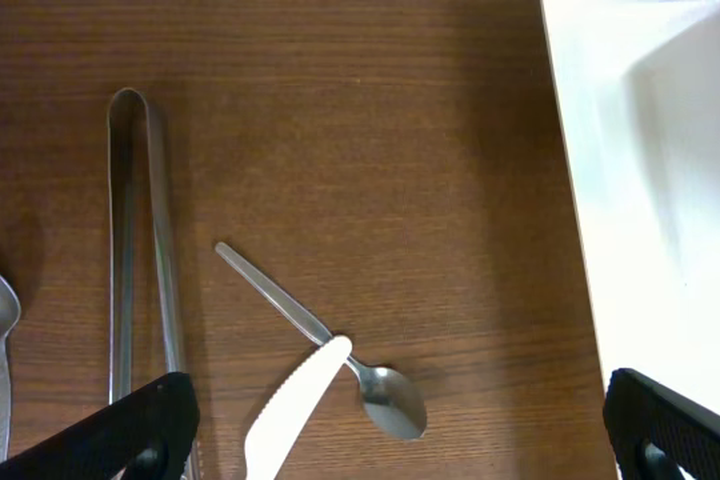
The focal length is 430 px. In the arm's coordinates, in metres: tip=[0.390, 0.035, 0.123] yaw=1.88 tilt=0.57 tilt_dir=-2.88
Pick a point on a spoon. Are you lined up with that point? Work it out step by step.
Spoon: at (395, 407)
Spot straight below the gripper: (393, 335)
Error right in the image ≈ 0.001 m
Error up in the image ≈ -0.033 m
Image right, in the arm's axes = (cos(yaw), sin(yaw)) = (cos(1.88), sin(1.88)) = (-0.304, 0.953)
Image up, in the arm's axes = (-sin(yaw), cos(yaw)) = (-0.953, -0.304)
Move = error right · image right + error up · image up = 0.001 · (-0.304, 0.953) + (-0.033) · (-0.953, -0.304) = (0.031, 0.011) m
Goal = tip + move = (0.390, 0.035) + (0.031, 0.011) = (0.421, 0.046) m
Length of the move = √(0.031² + 0.011²) = 0.033 m
Lined up (within 0.02 m)? 0.033 ≥ 0.02, so no
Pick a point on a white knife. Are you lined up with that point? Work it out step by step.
White knife: at (276, 427)
Spot straight below the gripper: (393, 335)
Error right in the image ≈ -0.058 m
Error up in the image ≈ -0.046 m
Image right, in the arm's axes = (cos(yaw), sin(yaw)) = (cos(1.88), sin(1.88)) = (-0.304, 0.953)
Image up, in the arm's axes = (-sin(yaw), cos(yaw)) = (-0.953, -0.304)
Move = error right · image right + error up · image up = -0.058 · (-0.304, 0.953) + (-0.046) · (-0.953, -0.304) = (0.061, -0.041) m
Goal = tip + move = (0.390, 0.035) + (0.061, -0.041) = (0.451, -0.006) m
Length of the move = √(0.061² + (-0.041)²) = 0.073 m
Lined up (within 0.02 m)? 0.073 ≥ 0.02, so no
